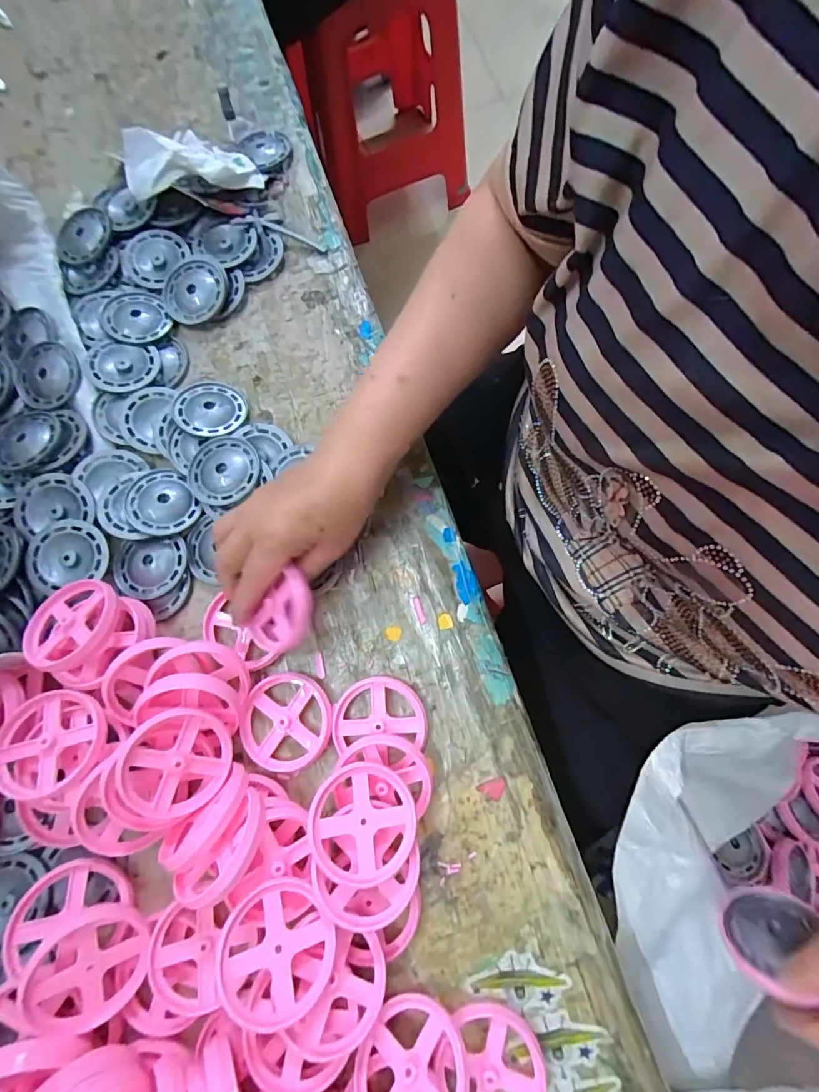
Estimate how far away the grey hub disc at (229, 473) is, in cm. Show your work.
Edge pixels: (188, 472), (261, 472)
Physical size ≈ 5.8 cm
Size in pixels = 261 - 188 = 73 px
Focal length ≈ 460 px
Depth = focal length * physical size / size in pixels = 460 * 5.8 / 73 = 36.5 cm
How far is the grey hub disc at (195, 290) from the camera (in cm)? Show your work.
Edge pixels: (194, 255), (194, 326)
Physical size ≈ 6.2 cm
Size in pixels = 326 - 255 = 71 px
Depth = focal length * physical size / size in pixels = 460 * 6.2 / 71 = 40.2 cm
